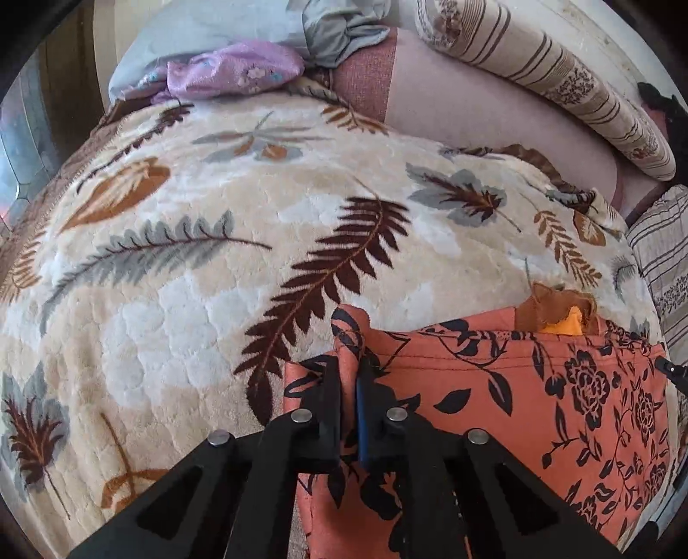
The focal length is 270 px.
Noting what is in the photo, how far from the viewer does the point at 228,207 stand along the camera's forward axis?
20.5cm

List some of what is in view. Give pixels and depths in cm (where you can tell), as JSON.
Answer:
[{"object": "striped pillow", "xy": [555, 82]}, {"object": "leaf-patterned blanket", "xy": [180, 275], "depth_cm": 16.7}, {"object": "purple cloth", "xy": [232, 73]}, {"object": "orange floral garment", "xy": [493, 400], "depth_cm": 12.6}]

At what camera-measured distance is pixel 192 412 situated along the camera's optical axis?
4.84 inches

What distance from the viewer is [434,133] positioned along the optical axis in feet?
1.241

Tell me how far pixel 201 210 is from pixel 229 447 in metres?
0.206

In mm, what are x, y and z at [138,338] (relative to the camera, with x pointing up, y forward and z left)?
(-29, 137, 138)

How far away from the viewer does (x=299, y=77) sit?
0.323 metres

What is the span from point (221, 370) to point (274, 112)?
361mm

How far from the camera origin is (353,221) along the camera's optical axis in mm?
219

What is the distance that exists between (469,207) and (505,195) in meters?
0.103

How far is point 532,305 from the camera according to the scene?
0.591 feet

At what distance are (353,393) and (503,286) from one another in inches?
7.31

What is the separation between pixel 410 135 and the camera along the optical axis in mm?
387

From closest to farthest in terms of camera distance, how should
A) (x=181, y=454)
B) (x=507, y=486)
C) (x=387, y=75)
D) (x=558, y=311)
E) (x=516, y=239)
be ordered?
(x=507, y=486) < (x=181, y=454) < (x=558, y=311) < (x=516, y=239) < (x=387, y=75)

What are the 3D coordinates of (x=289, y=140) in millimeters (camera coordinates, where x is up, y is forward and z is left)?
(196, 287, 68)

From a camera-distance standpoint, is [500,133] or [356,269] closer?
[356,269]

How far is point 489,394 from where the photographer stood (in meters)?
0.129

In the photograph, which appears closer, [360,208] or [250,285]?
[250,285]
